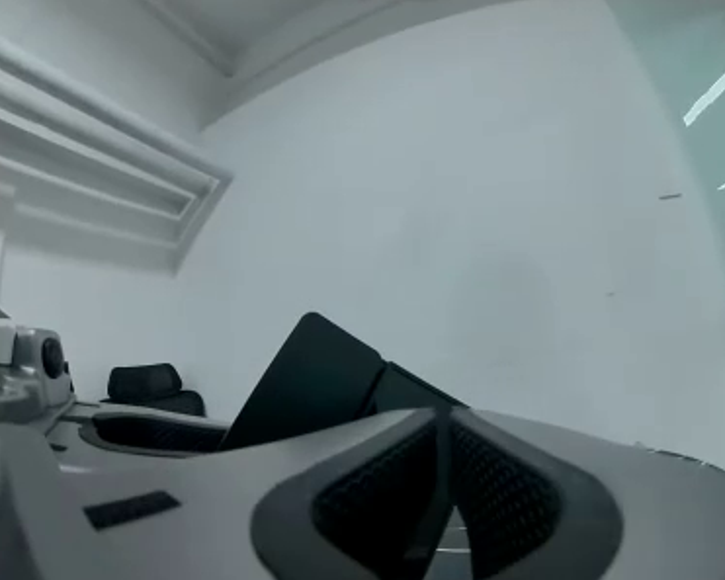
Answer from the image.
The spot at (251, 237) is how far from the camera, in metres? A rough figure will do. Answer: 1.35m from the camera.
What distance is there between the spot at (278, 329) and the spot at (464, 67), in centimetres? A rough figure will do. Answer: Approximately 130cm.
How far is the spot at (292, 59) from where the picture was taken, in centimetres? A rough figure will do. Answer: About 164cm from the camera.
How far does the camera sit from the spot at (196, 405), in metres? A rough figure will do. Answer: 1.38m or so.
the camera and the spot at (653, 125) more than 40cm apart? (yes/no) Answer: Yes.
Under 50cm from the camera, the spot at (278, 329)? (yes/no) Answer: No.
